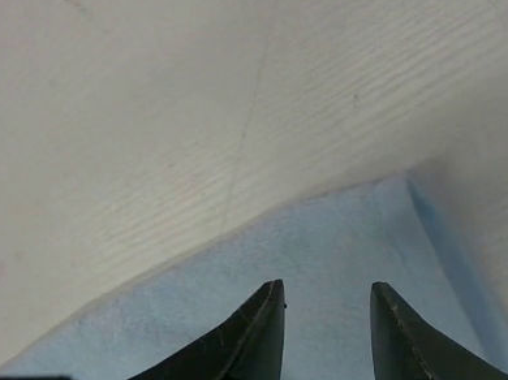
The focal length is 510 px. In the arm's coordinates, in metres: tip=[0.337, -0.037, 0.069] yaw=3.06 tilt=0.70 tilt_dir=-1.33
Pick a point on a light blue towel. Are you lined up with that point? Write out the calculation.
Light blue towel: pixel (330, 245)
Going straight down, the gripper lands at: (367, 246)
Offset right in the image ≈ -0.016 m
Offset up in the image ≈ 0.000 m
Image right, in the arm's axes = (cos(yaw), sin(yaw)) = (cos(3.06), sin(3.06)) = (-0.997, 0.082)
Image up, in the arm's axes = (-sin(yaw), cos(yaw)) = (-0.082, -0.997)
Move = offset right × image right + offset up × image up = -0.016 × (-0.997, 0.082) + 0.000 × (-0.082, -0.997) = (0.016, -0.001) m
Goal = tip + move = (0.337, -0.037) + (0.016, -0.001) = (0.353, -0.038) m
Distance to move = √(0.016² + (-0.001)²) = 0.016 m
Lined up (within 0.02 m)? 0.016 < 0.02, so yes
